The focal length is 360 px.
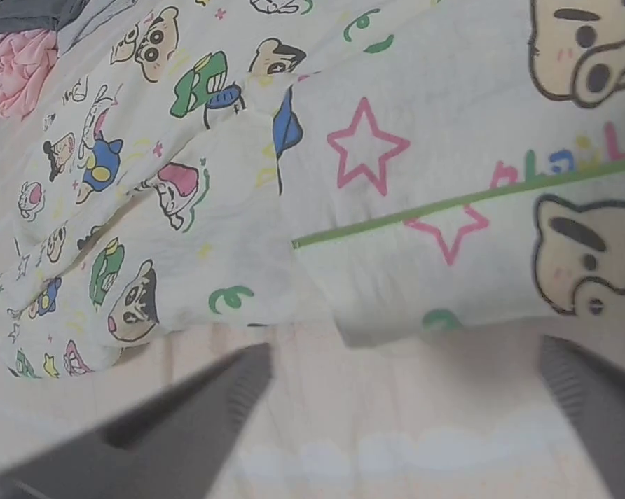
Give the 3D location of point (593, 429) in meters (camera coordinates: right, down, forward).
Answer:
(0.061, 0.046, 0.066)

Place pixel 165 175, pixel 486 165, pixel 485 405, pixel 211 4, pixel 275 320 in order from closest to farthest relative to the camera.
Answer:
1. pixel 486 165
2. pixel 485 405
3. pixel 275 320
4. pixel 165 175
5. pixel 211 4

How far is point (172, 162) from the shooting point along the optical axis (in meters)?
0.193

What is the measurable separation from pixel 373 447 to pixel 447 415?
3.3 centimetres

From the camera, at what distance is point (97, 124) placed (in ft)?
0.967

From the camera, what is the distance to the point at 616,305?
7.4cm

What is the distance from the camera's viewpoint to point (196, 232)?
17.0 centimetres

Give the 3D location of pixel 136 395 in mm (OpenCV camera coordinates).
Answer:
(-109, 92, 219)

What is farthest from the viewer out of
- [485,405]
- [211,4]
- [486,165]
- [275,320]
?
[211,4]

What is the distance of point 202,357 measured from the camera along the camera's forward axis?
191 mm

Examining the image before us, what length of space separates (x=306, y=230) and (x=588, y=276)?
8.7 centimetres

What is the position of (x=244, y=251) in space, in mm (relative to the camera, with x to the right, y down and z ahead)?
(-26, 1, 144)

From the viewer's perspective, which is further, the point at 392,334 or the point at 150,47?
the point at 150,47

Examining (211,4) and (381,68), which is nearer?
(381,68)

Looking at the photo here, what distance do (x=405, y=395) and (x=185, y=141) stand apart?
0.156 metres

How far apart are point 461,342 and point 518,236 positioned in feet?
0.158

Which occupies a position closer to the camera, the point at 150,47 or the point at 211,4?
the point at 211,4

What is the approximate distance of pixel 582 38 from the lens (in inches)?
2.59

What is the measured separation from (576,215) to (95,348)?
25.5 cm

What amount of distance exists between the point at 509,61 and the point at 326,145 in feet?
0.202

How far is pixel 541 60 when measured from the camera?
0.075 metres

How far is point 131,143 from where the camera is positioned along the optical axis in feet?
0.805

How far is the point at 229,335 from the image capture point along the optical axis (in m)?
0.181
